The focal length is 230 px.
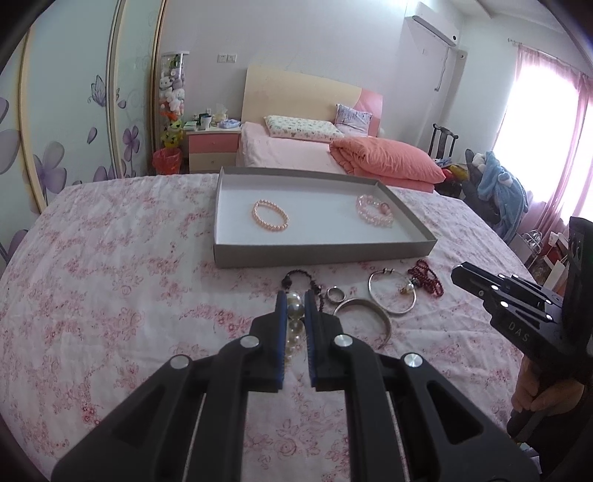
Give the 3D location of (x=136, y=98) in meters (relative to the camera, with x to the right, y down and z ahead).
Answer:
(-1.229, -1.109, 1.175)

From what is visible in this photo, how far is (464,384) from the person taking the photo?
16.5cm

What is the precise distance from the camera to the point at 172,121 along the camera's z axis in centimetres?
159.1

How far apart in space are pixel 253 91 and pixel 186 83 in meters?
0.65

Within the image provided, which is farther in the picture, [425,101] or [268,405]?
[425,101]

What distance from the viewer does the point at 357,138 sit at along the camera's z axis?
1.39 metres

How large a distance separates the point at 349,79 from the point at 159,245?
248.6 centimetres

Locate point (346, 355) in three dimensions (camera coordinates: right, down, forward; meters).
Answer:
(0.017, 0.037, 0.067)

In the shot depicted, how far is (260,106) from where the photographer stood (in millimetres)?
1838

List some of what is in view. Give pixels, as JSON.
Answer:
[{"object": "thin silver bangle", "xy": [393, 299]}]

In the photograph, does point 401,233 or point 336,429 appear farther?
point 401,233

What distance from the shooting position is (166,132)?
5.336 ft

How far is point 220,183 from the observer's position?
0.35 m

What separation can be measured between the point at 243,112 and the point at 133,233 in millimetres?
1988

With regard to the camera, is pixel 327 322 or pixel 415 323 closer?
pixel 327 322

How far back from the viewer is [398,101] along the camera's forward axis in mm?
2164

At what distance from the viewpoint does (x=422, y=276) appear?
0.29 meters

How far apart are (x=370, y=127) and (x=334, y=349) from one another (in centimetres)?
260.5
